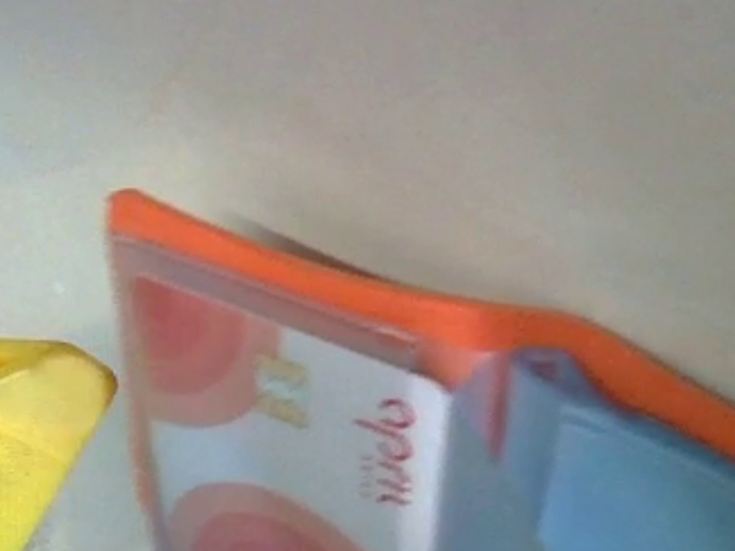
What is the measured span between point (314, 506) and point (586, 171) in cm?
6.8

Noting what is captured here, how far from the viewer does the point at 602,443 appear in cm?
10.2

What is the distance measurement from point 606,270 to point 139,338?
7.6 cm

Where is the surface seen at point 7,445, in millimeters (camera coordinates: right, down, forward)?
(-64, 31, 169)

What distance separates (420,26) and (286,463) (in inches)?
2.61

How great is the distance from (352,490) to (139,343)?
0.042 meters

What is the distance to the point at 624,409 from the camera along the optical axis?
0.103 meters

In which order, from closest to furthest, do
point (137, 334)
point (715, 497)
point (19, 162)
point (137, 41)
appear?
point (715, 497) → point (137, 334) → point (137, 41) → point (19, 162)

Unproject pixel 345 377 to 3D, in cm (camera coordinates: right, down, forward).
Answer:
(-0.3, 1.4, 12.1)

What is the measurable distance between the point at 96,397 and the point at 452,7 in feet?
0.339

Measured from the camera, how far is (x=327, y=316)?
0.393 ft

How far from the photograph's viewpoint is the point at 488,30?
0.106m

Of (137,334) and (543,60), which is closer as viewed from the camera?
(543,60)

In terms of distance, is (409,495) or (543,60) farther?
(409,495)

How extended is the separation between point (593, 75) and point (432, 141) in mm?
28

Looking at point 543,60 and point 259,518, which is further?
point 259,518

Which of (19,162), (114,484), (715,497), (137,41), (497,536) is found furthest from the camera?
(114,484)

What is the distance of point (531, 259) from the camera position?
0.112 metres

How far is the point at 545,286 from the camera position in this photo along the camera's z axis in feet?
0.365

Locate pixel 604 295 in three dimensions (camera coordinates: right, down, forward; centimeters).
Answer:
(2.8, 0.2, 10.4)

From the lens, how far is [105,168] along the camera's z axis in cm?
19.8

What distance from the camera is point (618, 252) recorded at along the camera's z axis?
0.101 metres

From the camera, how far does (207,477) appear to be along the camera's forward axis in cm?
14.9
